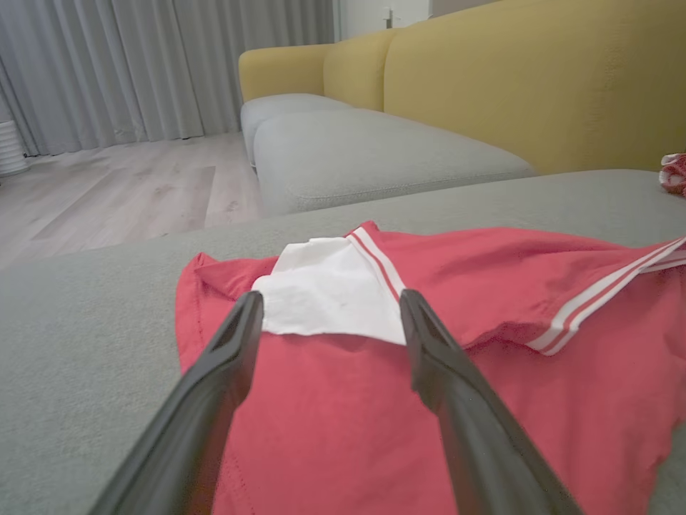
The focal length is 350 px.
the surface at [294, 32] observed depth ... 127 in
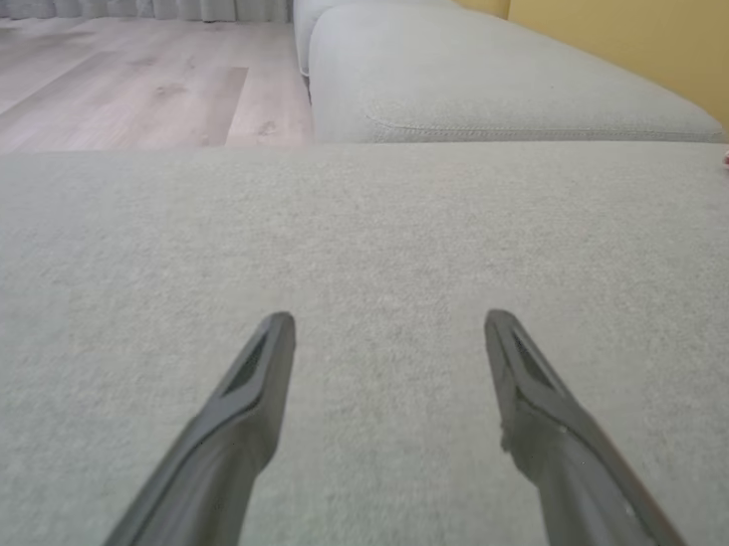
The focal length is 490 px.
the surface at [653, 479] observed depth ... 6 in
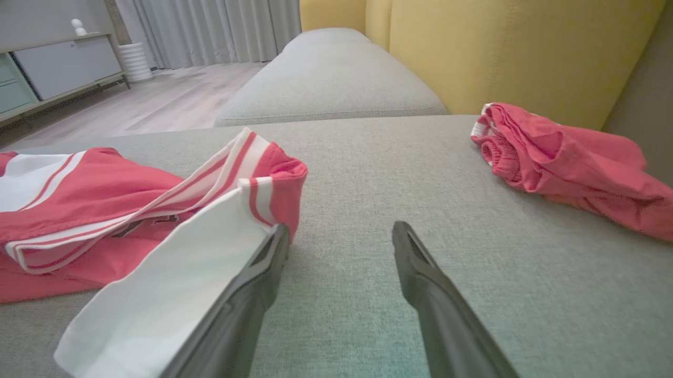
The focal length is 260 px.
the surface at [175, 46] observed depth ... 123 in
